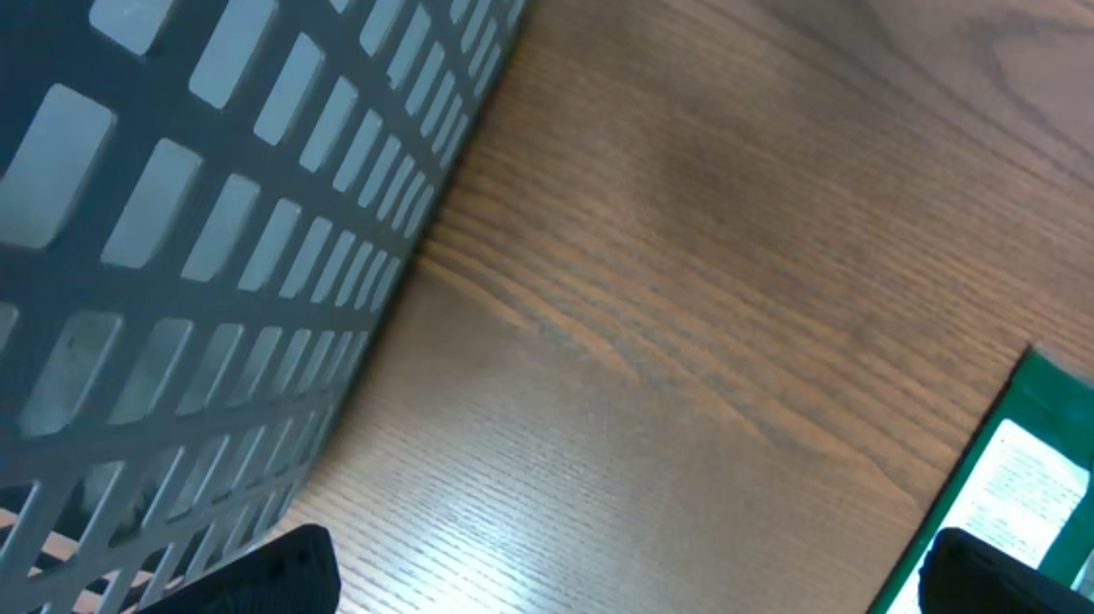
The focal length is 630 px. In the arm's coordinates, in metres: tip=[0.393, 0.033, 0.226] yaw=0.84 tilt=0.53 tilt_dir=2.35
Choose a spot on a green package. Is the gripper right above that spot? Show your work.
Green package: pixel (1081, 487)
Where the gripper would land: (605, 439)
Offset right in the image ≈ 0.244 m
Offset up in the image ≈ -0.022 m
Image right, in the arm's axes = (cos(yaw), sin(yaw)) = (cos(0.84), sin(0.84)) = (0.667, 0.745)
Image up, in the arm's axes = (-sin(yaw), cos(yaw)) = (-0.745, 0.667)
Move = offset right * image right + offset up * image up = 0.244 * (0.667, 0.745) + (-0.022) * (-0.745, 0.667) = (0.179, 0.167) m
Goal = tip + move = (0.393, 0.033) + (0.179, 0.167) = (0.572, 0.200) m
Length of the move = sqrt(0.179^2 + 0.167^2) = 0.245 m
Lined up (within 0.02 m)? 0.245 >= 0.02, so no
